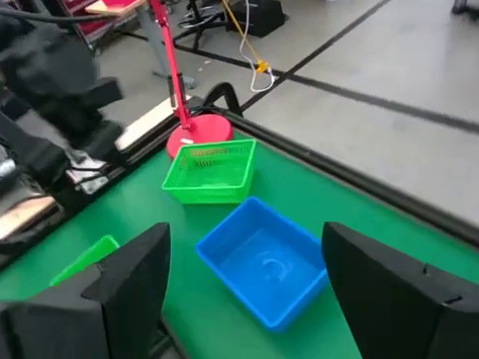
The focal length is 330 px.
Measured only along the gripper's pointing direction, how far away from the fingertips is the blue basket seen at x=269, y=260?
about 29.3 cm
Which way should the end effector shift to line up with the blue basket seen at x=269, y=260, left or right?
right
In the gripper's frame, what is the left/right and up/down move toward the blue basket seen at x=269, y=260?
right by 6.6 cm, down by 21.1 cm
